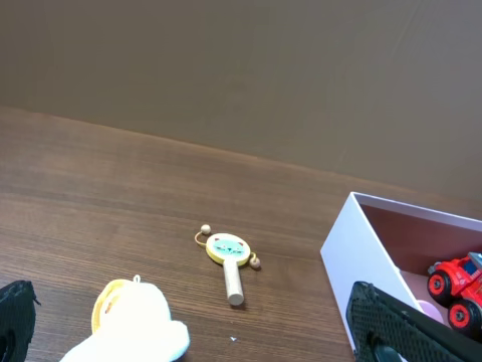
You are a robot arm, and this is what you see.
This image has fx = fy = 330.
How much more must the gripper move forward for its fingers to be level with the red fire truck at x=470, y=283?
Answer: Approx. 18.6 centimetres.
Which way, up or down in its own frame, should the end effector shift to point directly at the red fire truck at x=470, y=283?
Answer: Move the gripper down.
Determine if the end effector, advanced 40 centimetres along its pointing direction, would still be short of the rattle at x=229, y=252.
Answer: No.
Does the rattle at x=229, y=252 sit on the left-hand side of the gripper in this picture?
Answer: No.
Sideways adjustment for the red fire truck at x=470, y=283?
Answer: Should be 29.0 centimetres to the right.
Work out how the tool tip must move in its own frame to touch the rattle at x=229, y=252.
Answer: Shift 4.0 centimetres to the right, 15.5 centimetres down and 21.6 centimetres forward.
